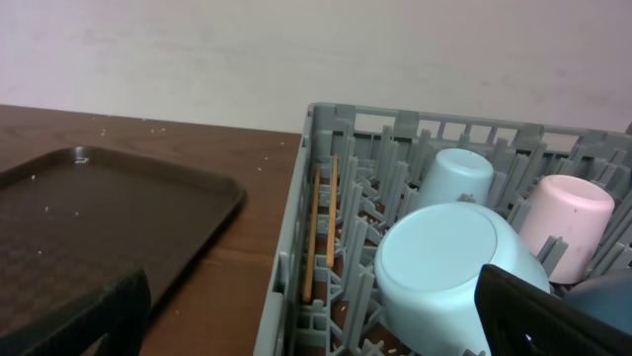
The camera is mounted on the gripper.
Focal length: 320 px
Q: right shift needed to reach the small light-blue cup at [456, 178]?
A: Yes
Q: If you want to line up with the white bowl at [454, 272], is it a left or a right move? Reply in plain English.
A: With respect to the fingers, the white bowl is located on the right.
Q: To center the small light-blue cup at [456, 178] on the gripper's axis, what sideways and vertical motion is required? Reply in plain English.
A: In the end effector's frame, pointing the fingers straight at the small light-blue cup at [456, 178] calls for a shift of 0.137m right and 0.059m down.
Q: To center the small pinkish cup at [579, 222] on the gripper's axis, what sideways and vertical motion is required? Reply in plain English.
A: The sideways and vertical offset from the gripper's axis to the small pinkish cup at [579, 222] is 0.230m right and 0.080m down.
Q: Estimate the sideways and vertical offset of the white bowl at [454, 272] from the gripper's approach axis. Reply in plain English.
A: Aligning the claw with the white bowl at [454, 272] in the gripper's frame takes 0.090m right and 0.069m down.
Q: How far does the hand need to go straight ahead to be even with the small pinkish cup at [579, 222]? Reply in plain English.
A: To be level with the small pinkish cup at [579, 222], the gripper must still advance 0.164m.
